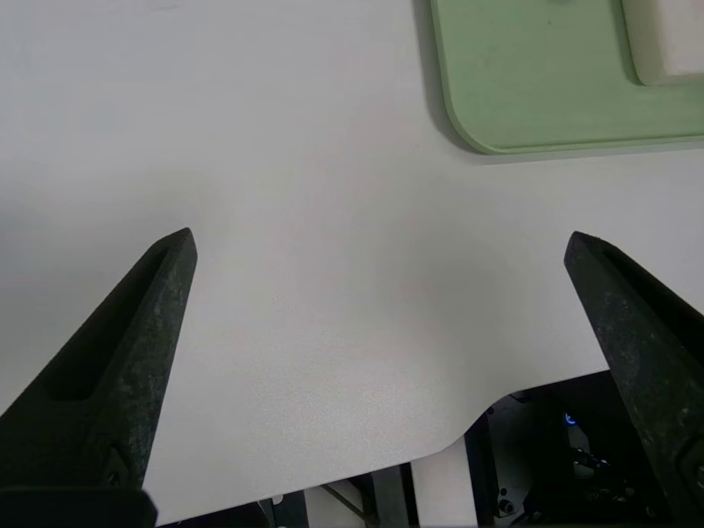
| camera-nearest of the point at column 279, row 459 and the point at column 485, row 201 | the point at column 279, row 459 |
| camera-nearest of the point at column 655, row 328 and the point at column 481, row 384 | the point at column 655, row 328 |
